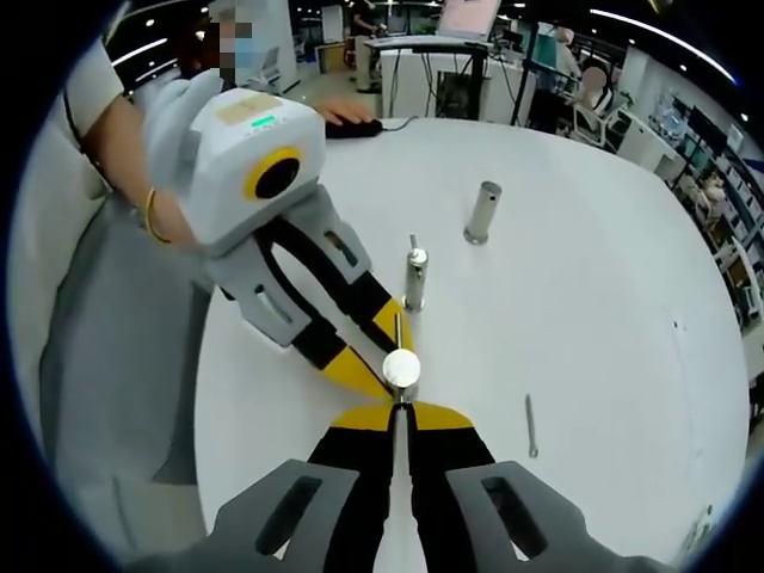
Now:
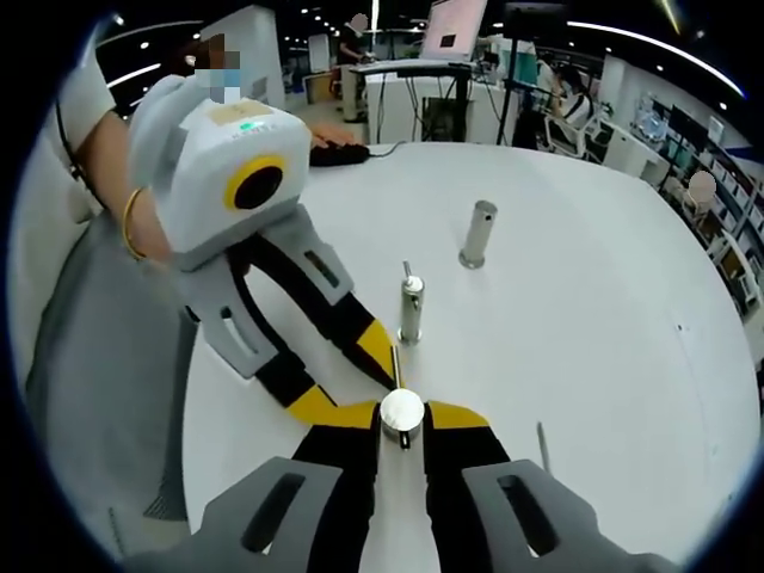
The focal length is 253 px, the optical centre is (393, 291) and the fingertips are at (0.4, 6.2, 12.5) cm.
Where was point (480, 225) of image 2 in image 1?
[485, 204]
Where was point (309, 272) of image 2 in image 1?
[329, 252]
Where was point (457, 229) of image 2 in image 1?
[464, 206]
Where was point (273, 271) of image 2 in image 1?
[295, 250]
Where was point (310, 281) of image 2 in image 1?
[330, 260]
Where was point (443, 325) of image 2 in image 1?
[444, 295]
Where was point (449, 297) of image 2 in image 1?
[452, 269]
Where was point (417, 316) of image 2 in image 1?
[420, 286]
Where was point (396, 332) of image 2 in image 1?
[401, 299]
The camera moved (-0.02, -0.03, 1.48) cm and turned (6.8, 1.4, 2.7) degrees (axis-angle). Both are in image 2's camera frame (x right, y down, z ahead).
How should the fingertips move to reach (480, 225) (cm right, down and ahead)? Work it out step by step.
Match in image 1: (485, 204)
Lens distortion: small
Corrected for the turn = (485, 204) rotated by (-6.8, -1.4, -2.7) degrees = (472, 233)
Shift in x = 472 − 480 = -8 px, too small to triangulate
Depth ≈ 19.6 cm
Right of the camera ≈ 7.2 cm
Down from the camera ≈ -5.5 cm
Offset = (right, down, depth) − fingertips = (7.2, -5.5, 19.6) − (0.4, 6.2, 12.5) = (6.8, -11.7, 7.1) cm
Would the fingertips close on that exact spot? no
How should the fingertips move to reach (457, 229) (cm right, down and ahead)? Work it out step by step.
Match in image 1: (464, 206)
Lens distortion: small
Corrected for the turn = (464, 206) rotated by (-6.8, -1.4, -2.7) degrees = (452, 236)
Shift in y = 236 − 229 = 7 px, too small to triangulate
Depth ≈ 26.8 cm
Right of the camera ≈ 7.1 cm
Down from the camera ≈ -6.8 cm
Offset = (right, down, depth) − fingertips = (7.1, -6.8, 26.8) − (0.4, 6.2, 12.5) = (6.7, -13.0, 14.3) cm
Would the fingertips close on that exact spot? no
